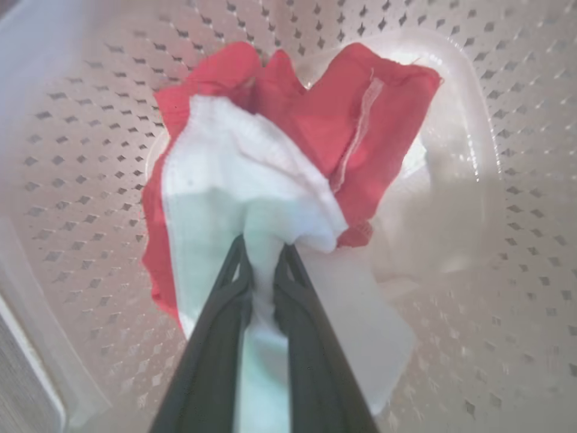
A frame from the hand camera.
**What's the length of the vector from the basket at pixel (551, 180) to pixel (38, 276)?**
Approx. 267 mm

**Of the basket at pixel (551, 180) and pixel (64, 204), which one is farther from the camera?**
Pixel (64, 204)

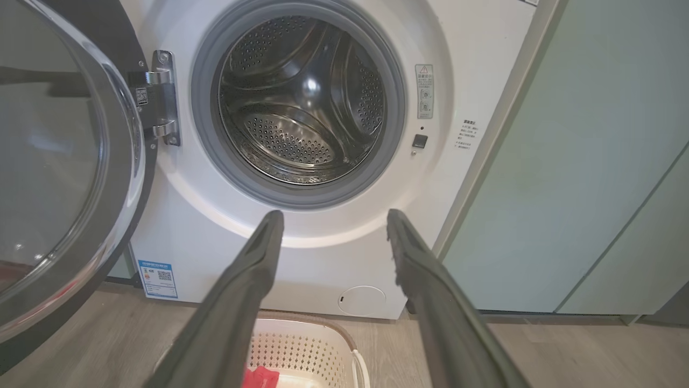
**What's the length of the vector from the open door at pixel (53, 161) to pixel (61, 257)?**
Approx. 105 mm

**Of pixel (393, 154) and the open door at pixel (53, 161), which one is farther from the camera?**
Pixel (393, 154)

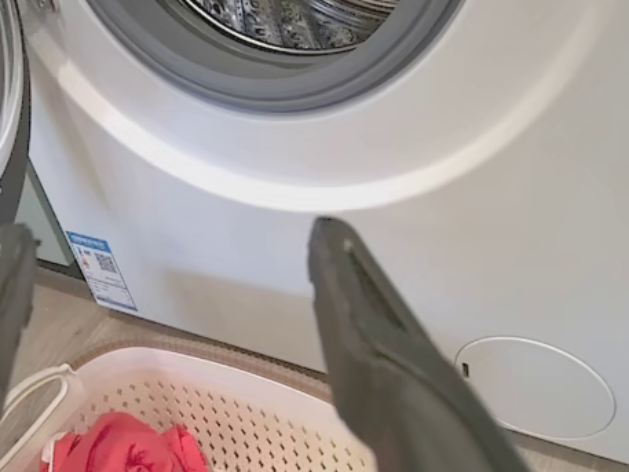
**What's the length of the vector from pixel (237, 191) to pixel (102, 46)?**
Approx. 170 mm

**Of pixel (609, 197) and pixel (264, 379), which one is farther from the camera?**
Pixel (264, 379)

